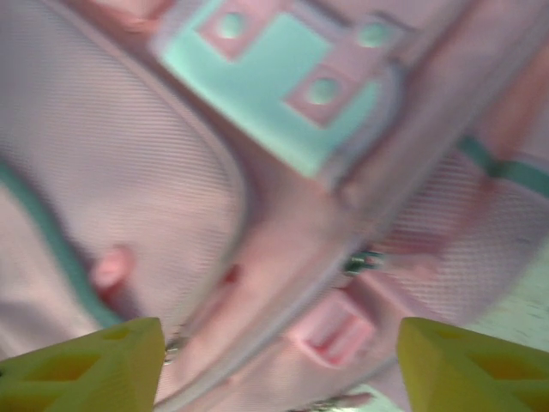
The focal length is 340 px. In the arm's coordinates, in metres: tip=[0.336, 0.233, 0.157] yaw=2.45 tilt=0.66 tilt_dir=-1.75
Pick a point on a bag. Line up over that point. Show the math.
Bag: pixel (279, 178)
Spot straight below the gripper: (334, 297)
Error right in the picture ~ -0.018 m
Error up in the picture ~ 0.054 m
Picture right, in the arm's axes = (cos(yaw), sin(yaw)) = (cos(2.45), sin(2.45)) = (-0.770, 0.638)
Picture up, in the arm's axes = (-sin(yaw), cos(yaw)) = (-0.638, -0.770)
Move = error right * picture right + error up * picture up = -0.018 * (-0.770, 0.638) + 0.054 * (-0.638, -0.770) = (-0.021, -0.053) m
New position = tip + move = (0.336, 0.233) + (-0.021, -0.053) = (0.315, 0.180) m
Length of the move = sqrt((-0.021)**2 + (-0.053)**2) = 0.057 m
Lined up to begin with (within 0.02 m)? 0.057 >= 0.02, so no
